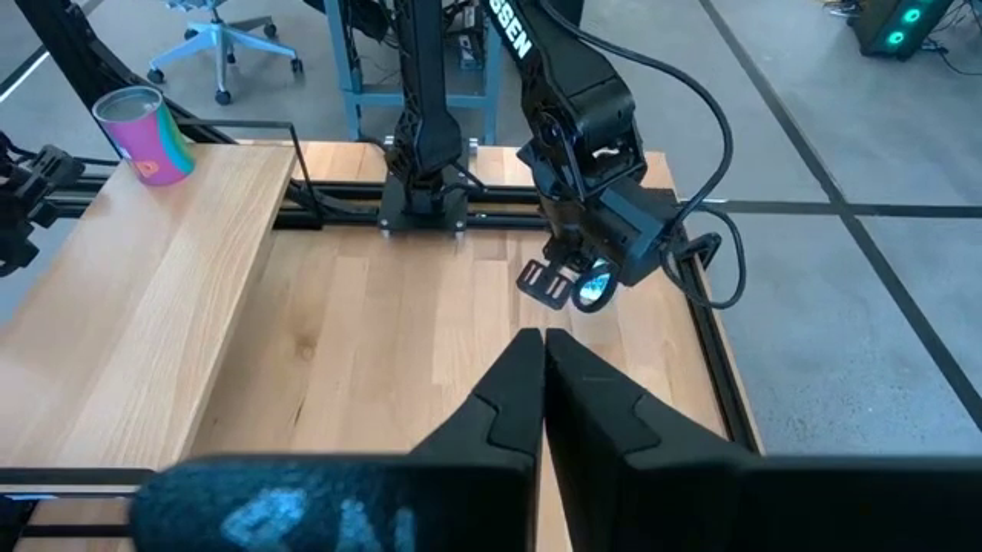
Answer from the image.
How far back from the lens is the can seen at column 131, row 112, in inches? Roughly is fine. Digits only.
21
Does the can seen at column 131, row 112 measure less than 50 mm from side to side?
no
